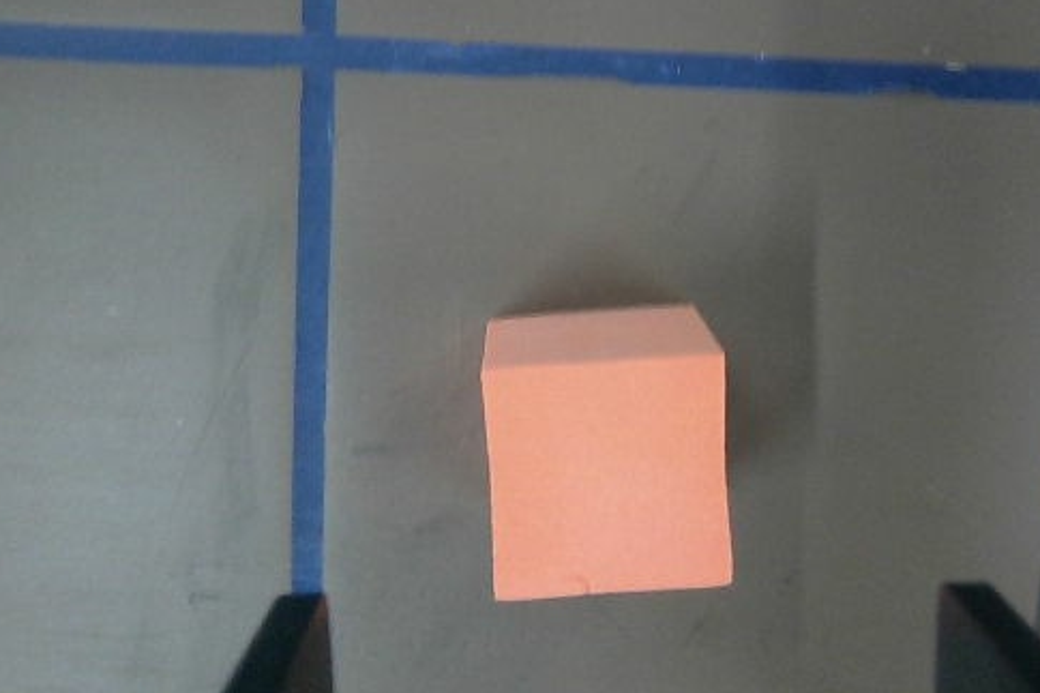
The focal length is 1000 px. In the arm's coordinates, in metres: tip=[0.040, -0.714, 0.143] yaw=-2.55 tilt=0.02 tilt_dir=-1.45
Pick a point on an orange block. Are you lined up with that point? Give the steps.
Orange block: at (603, 400)
Going straight down, the gripper lands at: (601, 463)
Offset right in the picture ≈ 0.001 m
Offset up in the picture ≈ 0.016 m
Picture right, in the arm's axes = (cos(yaw), sin(yaw)) = (cos(-2.55), sin(-2.55)) = (-0.830, -0.558)
Picture up, in the arm's axes = (-sin(yaw), cos(yaw)) = (0.558, -0.830)
Move = offset right * picture right + offset up * picture up = 0.001 * (-0.830, -0.558) + 0.016 * (0.558, -0.830) = (0.008, -0.014) m
Goal = tip + move = (0.040, -0.714) + (0.008, -0.014) = (0.048, -0.728) m
Distance to move = sqrt(0.008^2 + (-0.014)^2) = 0.016 m
Lined up (within 0.02 m)? 0.016 < 0.02, so yes
